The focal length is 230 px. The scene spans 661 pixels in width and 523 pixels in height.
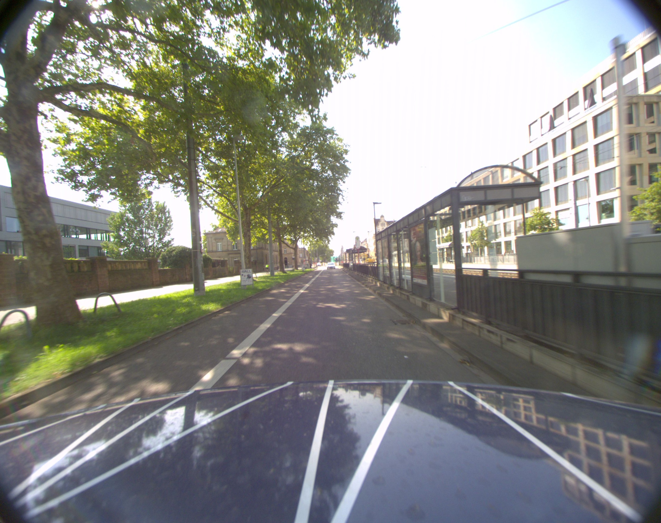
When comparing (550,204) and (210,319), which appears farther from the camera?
(550,204)

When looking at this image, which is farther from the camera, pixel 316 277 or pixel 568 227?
pixel 568 227

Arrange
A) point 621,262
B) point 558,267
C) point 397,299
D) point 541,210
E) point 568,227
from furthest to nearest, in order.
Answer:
point 568,227
point 541,210
point 397,299
point 558,267
point 621,262

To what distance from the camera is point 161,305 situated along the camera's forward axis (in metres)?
9.97

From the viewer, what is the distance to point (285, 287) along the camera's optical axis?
52.0ft

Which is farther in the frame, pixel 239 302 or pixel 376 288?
pixel 376 288

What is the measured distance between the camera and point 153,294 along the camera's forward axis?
48.9 ft

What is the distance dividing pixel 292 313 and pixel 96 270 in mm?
16456

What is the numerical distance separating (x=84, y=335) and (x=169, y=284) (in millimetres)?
19151

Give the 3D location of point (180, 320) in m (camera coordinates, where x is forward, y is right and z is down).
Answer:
(6.54, -4.27, 1.58)

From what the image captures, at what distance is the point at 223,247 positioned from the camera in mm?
53754

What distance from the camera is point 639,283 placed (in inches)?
76.9

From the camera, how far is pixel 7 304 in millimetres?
11068

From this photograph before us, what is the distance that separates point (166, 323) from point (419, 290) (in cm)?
710

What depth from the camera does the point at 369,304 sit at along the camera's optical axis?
8727 mm

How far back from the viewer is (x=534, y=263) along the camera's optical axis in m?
2.95

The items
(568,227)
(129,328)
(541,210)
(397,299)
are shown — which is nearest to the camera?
(129,328)

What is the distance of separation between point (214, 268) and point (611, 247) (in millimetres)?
33843

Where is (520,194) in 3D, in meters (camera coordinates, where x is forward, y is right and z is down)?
(4.69, 3.82, -1.40)

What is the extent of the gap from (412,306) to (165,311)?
27.6ft

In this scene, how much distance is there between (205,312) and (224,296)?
4.04 m

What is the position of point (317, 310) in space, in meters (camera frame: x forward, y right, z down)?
(7.87, -0.47, 1.58)

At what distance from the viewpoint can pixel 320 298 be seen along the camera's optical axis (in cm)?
1045
